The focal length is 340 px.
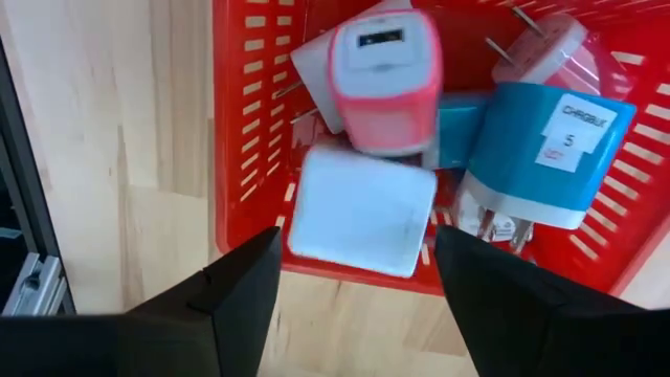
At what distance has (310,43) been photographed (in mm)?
124

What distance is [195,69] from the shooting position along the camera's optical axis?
16.3cm

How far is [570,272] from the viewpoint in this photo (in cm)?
13.9

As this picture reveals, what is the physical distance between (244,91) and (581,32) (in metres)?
0.114

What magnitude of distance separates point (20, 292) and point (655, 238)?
0.329 m

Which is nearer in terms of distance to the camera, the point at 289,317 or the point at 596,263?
the point at 596,263

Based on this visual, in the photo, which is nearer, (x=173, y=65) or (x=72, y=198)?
(x=173, y=65)

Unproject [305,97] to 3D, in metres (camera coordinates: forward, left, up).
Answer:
(0.158, 0.013, 0.041)

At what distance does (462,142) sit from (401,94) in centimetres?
3.3

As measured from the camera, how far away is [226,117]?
0.115m

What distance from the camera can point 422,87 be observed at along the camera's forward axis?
10.3cm

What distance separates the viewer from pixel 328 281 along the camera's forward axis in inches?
8.73

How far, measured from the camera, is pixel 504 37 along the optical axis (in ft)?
0.451

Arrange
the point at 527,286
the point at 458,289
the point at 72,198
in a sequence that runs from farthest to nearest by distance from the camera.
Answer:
the point at 72,198 → the point at 458,289 → the point at 527,286

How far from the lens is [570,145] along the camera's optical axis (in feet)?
0.318

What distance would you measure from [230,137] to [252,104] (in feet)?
0.053

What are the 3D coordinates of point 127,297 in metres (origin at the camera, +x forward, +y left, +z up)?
(0.249, 0.152, -0.083)

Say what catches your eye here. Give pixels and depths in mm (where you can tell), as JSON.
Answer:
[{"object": "red tray", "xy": [235, 115], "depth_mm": 118}, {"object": "white block", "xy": [361, 209]}]
